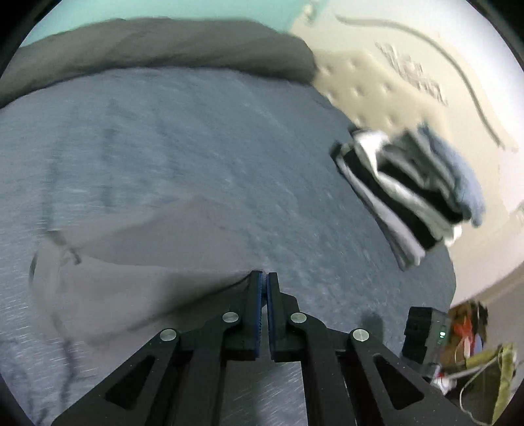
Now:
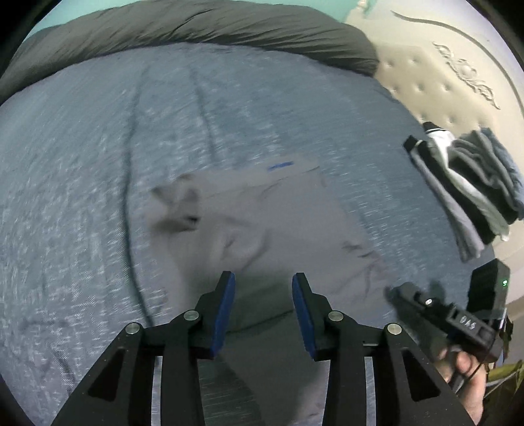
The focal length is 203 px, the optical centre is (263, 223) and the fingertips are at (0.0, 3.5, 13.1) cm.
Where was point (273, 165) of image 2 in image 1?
[157, 204]
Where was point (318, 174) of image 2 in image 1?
[201, 206]
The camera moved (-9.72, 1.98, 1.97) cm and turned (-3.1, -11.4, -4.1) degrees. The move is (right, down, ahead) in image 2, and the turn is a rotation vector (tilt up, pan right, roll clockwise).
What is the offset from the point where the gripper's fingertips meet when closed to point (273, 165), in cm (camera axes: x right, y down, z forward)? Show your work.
Same point in image 1: (157, 204)
Lens distortion: too large to triangulate
Depth ≈ 24.7 cm
Right of the camera ≈ 1.2 cm
Down from the camera ≈ -7.3 cm
From the fingertips = (right, down, depth) - fingertips = (1.2, -7.3, 24.7) - (0.0, 3.5, 13.1) = (1.2, -10.8, 11.6) cm
Between the fingers? no
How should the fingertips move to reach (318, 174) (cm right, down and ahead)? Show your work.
Same point in image 1: (201, 206)
Lens distortion: small
Without the rotation = (201, 206) rotated by (3.1, 11.4, 4.1) degrees = (245, 193)
Parallax in x = 245 - 318 = -73 px
Pixels from centre = 245 - 263 = -18 px
Depth = (focal length * move right - pixels from centre * move ahead) / parallax = (203 * (-9.72) - (-18) * 1.97) / (-73) = (-1973.16 - (-35.46)) / (-73) = -1937.7 / (-73) = 26.5 cm
Right of the camera ≈ 7.4 cm
Down from the camera ≈ -6.8 cm
From the fingertips = (right, down, depth) - fingertips = (7.4, -6.8, 26.5) - (0.0, 3.5, 13.1) = (7.4, -10.3, 13.4) cm
Between the fingers? no
